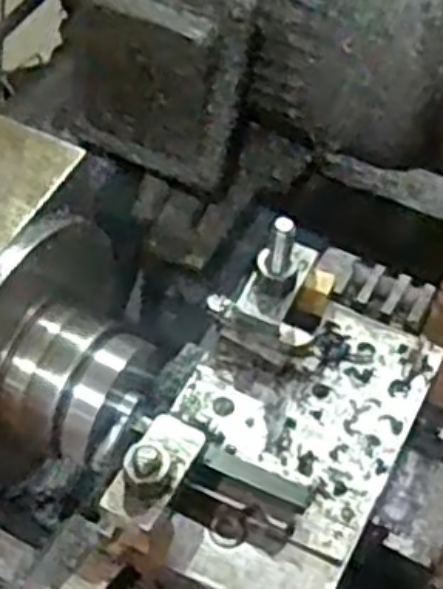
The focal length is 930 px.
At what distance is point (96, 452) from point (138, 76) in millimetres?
290

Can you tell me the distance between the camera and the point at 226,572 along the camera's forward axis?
422mm

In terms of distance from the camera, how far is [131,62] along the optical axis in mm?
615

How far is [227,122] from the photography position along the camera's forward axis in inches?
24.58

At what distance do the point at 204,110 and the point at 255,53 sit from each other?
54 mm

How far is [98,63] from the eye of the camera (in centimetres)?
63.0

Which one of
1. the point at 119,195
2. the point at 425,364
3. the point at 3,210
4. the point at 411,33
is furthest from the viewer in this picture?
the point at 119,195

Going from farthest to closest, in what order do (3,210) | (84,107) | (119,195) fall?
(119,195) → (84,107) → (3,210)

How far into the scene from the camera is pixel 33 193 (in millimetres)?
435

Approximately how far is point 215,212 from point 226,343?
22.6cm

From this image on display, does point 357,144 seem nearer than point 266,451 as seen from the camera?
No

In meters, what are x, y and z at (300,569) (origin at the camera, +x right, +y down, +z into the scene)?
(0.036, 0.128, 0.426)

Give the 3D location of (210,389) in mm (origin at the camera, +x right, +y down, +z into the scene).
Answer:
(-6, 50, 483)

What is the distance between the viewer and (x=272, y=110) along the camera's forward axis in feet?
2.183

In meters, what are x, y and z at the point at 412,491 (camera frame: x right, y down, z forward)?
(0.105, 0.108, 0.512)

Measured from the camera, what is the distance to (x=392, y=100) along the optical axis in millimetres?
620

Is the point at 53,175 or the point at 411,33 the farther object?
the point at 411,33

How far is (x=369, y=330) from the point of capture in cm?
51.0

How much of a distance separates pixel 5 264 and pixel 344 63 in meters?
0.312

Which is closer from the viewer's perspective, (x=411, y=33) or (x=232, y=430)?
(x=232, y=430)

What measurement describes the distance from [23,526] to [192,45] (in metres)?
0.311

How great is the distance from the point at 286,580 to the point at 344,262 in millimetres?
205

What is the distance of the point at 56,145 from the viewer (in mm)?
450
